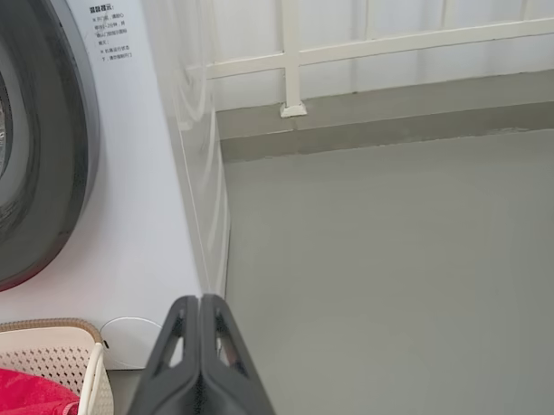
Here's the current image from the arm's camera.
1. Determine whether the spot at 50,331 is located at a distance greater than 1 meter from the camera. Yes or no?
No
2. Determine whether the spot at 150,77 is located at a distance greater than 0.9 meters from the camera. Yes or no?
No
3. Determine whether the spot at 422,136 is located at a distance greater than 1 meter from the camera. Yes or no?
Yes
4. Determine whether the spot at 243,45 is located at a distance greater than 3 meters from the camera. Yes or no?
No
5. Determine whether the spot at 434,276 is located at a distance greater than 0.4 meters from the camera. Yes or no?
Yes
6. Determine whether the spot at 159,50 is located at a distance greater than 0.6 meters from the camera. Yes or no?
No
